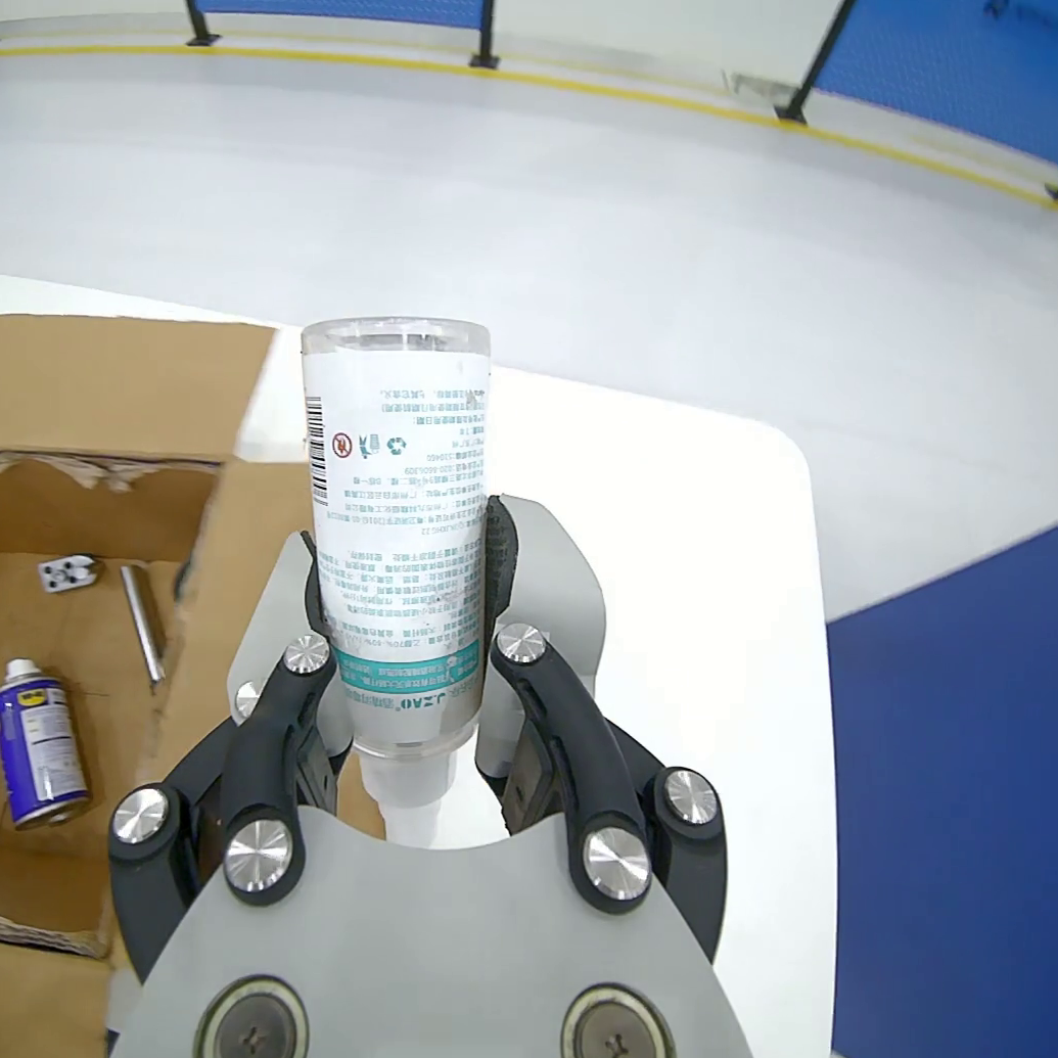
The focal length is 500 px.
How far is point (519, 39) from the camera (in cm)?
208.6
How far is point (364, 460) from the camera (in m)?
0.10
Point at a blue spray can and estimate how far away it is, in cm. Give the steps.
Pixel: (37, 740)
Edge pixels: (24, 658), (53, 823)
Apparent size = sqrt((53 - 24)^2 + (823 - 658)^2) = 168 px
Physical size: about 11.9 cm
Depth = focal length * physical size / apparent size = 500 * 11.9 / 168 = 35.4 cm
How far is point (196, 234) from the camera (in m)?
1.59
